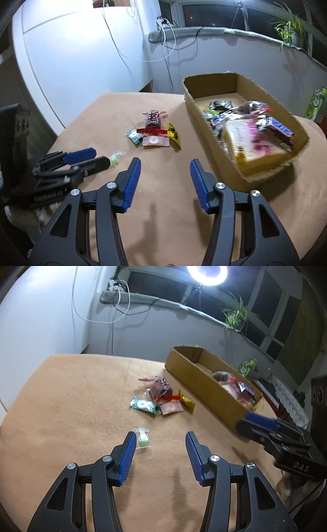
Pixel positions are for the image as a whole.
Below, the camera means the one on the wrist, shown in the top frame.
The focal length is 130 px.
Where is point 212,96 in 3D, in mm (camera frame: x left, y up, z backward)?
(-126, 86, -307)

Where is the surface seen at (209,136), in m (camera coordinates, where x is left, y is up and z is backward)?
(-0.063, -0.011, -0.168)

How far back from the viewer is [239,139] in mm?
150

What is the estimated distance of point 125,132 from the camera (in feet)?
0.879

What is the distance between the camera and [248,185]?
0.099 meters

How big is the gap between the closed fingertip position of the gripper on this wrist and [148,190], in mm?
71

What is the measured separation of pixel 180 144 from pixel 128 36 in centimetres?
61.7

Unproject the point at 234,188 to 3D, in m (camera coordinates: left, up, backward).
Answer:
(-0.083, -0.071, -0.121)

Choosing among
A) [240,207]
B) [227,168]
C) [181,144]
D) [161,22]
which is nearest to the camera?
[240,207]

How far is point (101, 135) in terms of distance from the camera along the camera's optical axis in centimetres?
27.4

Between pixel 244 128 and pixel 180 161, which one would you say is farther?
pixel 180 161

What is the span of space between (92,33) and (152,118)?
453 millimetres

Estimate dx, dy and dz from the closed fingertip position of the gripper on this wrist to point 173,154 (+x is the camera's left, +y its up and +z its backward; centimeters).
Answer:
(-1.4, -0.6, -8.0)

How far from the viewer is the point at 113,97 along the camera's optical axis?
412 millimetres

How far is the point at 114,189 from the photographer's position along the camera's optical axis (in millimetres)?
70

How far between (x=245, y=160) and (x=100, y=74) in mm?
548

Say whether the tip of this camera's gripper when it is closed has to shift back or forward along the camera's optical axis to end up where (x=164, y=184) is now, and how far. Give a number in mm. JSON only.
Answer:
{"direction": "forward", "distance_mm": 43}

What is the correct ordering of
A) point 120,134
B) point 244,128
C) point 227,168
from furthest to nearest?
point 120,134 > point 244,128 > point 227,168

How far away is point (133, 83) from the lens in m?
0.649

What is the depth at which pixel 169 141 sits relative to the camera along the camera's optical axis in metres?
0.226

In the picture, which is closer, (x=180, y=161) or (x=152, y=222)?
(x=152, y=222)

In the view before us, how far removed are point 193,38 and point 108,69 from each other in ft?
1.469

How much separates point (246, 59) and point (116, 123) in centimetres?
65.9

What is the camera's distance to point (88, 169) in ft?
0.390

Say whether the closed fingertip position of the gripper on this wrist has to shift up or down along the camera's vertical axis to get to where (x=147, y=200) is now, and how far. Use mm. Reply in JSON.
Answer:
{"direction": "down", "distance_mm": 64}

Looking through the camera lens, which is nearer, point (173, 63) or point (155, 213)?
point (155, 213)

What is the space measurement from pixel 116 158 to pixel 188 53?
63.9cm
